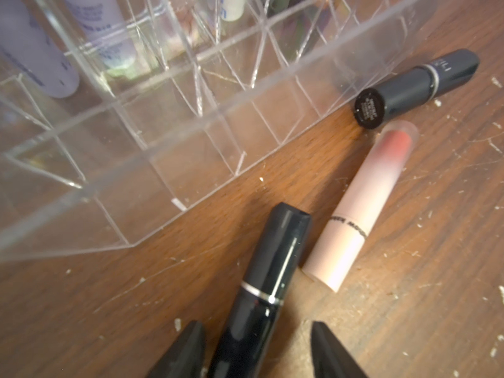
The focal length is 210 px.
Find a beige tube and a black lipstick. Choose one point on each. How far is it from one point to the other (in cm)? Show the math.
Beige tube: pixel (356, 213), depth ≈ 10.5 cm
Black lipstick: pixel (385, 100), depth ≈ 11.7 cm
Offset in the image plane ≈ 6.2 cm
Depth offset = 11.7 - 10.5 = 1.2 cm
Distance = √(offset in the image plane² + depth offset²) = √(6.2² + 1.2²) = 6.3 cm
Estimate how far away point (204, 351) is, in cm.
9.3
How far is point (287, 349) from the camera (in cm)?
10.6
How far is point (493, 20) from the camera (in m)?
0.17
